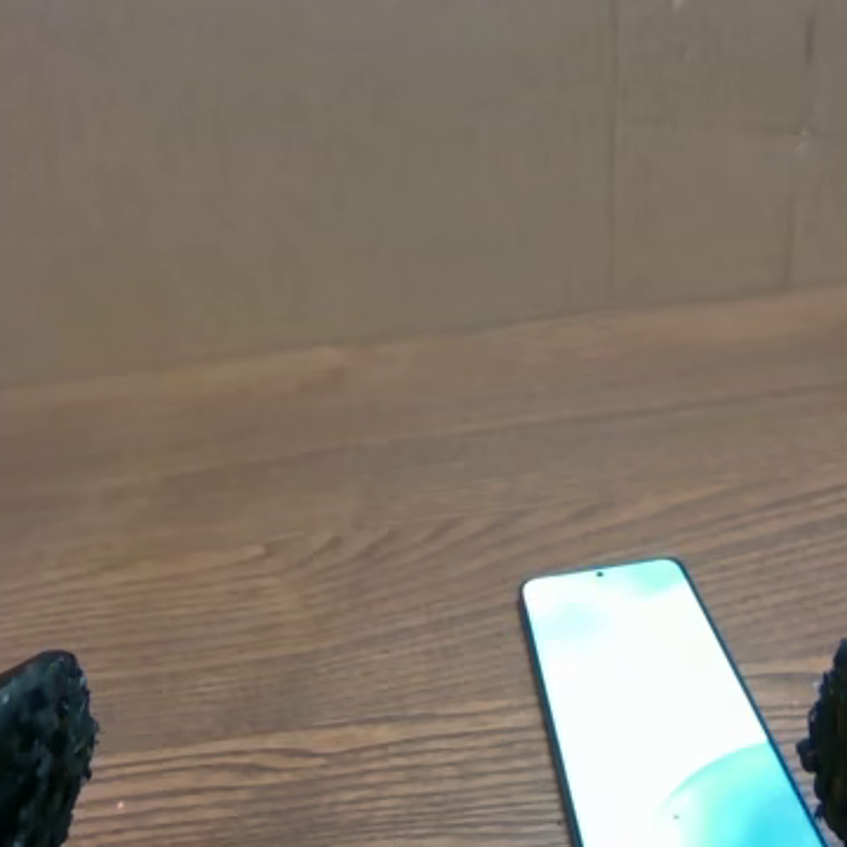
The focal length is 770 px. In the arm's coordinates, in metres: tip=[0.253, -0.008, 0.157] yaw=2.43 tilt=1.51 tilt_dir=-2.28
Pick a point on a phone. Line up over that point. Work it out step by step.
Phone: at (676, 777)
Going straight down, the gripper lands: below the picture
Offset right in the picture: about 0.058 m
Offset up in the picture: about 0.098 m
Picture right, in the arm's axes = (cos(yaw), sin(yaw)) = (cos(2.43), sin(2.43)) = (-0.757, 0.653)
Picture up, in the arm's axes = (-sin(yaw), cos(yaw)) = (-0.653, -0.757)
Move = offset right * picture right + offset up * picture up = 0.058 * (-0.757, 0.653) + 0.098 * (-0.653, -0.757) = (-0.108, -0.036) m
Goal = tip + move = (0.253, -0.008) + (-0.108, -0.036) = (0.145, -0.044) m
Length of the move = sqrt((-0.108)^2 + (-0.036)^2) = 0.114 m
Lined up before the move (within 0.02 m)? 0.114 >= 0.02, so no
